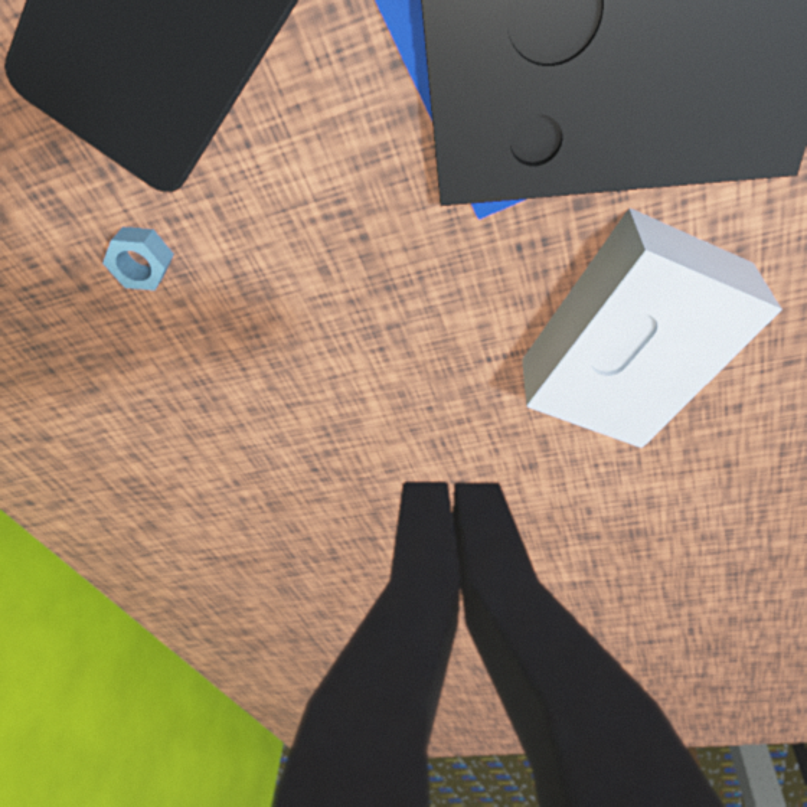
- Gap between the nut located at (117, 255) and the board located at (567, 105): 133 millimeters
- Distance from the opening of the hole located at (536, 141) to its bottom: 5 millimeters
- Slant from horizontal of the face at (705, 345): 0 degrees
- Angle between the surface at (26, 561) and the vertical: 0 degrees
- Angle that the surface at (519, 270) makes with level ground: 0 degrees
